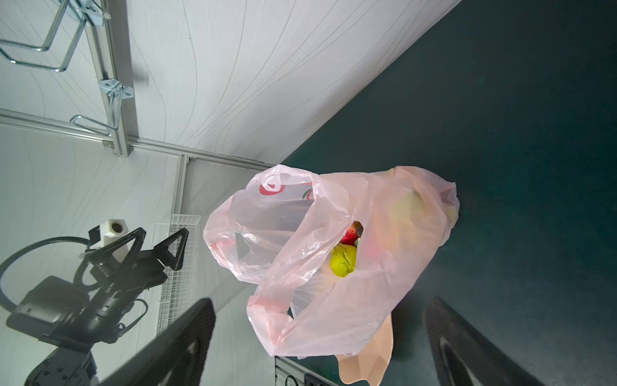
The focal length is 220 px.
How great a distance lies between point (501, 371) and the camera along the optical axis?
0.057 metres

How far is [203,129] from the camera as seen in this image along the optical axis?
76.0 centimetres

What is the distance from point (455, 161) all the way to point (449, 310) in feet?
1.272

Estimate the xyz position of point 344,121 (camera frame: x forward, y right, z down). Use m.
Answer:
(0.666, 0.106, -0.196)

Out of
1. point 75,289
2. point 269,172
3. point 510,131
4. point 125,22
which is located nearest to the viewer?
point 269,172

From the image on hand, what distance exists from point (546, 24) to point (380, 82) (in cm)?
29.8

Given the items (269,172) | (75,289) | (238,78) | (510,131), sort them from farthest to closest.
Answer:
(238,78) → (75,289) → (510,131) → (269,172)

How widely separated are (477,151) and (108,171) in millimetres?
1017

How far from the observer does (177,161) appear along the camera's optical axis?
83.7cm

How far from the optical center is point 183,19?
1.389 ft

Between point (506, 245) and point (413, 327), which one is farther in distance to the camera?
point (413, 327)

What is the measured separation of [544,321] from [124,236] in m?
0.636

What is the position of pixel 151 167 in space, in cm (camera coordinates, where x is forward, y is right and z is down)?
(78.4, -57.7, -7.7)

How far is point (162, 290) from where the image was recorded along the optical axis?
2.287 ft

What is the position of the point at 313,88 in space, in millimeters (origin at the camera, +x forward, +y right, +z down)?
(633, 11, -277)

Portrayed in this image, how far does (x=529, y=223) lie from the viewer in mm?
306

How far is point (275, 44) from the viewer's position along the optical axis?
49.3cm

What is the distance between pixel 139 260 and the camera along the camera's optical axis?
42.3 cm

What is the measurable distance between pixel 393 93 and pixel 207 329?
0.573 metres

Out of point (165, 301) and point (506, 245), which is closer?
point (506, 245)

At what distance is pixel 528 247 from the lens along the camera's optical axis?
30.3 cm

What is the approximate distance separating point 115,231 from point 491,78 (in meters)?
0.684

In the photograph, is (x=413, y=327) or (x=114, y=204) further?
(x=114, y=204)
